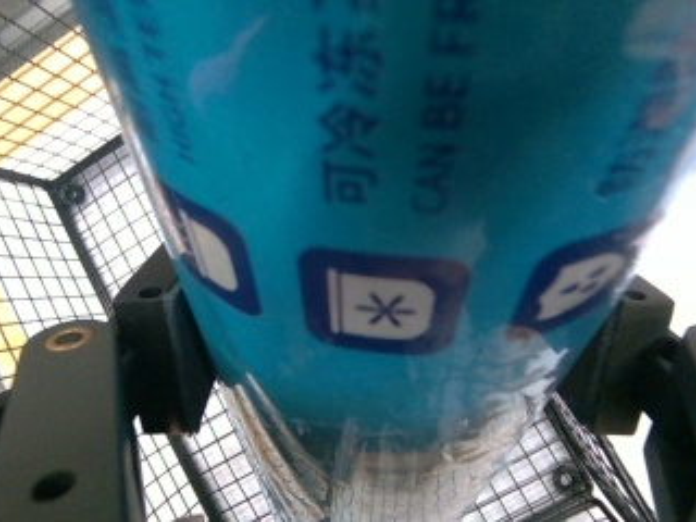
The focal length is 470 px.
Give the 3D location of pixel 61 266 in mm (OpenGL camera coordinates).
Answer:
(-178, -3, -290)

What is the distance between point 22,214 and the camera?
11.43 inches

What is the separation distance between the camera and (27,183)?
0.287 m

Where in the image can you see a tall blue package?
(390, 207)

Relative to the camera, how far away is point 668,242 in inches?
9.93

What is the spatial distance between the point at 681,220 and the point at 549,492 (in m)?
0.163

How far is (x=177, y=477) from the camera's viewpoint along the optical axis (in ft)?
0.901

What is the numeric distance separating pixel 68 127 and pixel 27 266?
0.298ft

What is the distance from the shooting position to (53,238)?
290 millimetres

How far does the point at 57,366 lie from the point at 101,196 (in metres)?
0.254

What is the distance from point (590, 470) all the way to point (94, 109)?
35.0 centimetres

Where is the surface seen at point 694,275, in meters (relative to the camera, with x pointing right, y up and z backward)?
(0.184, -0.008, -0.250)

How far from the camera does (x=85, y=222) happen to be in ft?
0.950

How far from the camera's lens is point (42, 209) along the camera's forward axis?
11.44 inches

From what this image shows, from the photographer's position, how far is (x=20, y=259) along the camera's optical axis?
0.291 m
